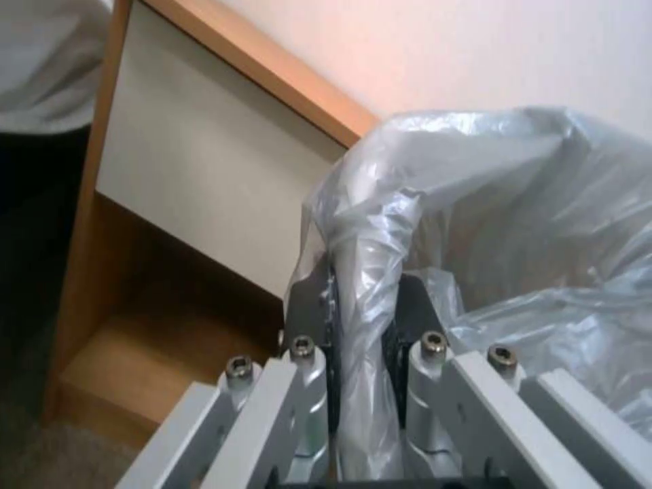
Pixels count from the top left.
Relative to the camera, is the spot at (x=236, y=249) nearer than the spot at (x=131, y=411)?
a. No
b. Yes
b. Yes
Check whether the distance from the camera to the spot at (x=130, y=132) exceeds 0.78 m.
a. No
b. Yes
a. No
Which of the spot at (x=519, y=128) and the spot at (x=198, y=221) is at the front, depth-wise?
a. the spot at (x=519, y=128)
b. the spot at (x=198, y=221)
a. the spot at (x=519, y=128)
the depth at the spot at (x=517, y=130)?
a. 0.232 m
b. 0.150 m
b. 0.150 m
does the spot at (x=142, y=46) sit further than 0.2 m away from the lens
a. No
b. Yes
b. Yes
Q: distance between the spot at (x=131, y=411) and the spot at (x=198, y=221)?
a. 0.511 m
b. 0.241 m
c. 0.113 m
b. 0.241 m
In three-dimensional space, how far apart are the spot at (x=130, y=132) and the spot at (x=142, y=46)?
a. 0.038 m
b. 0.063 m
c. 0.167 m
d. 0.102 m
b. 0.063 m
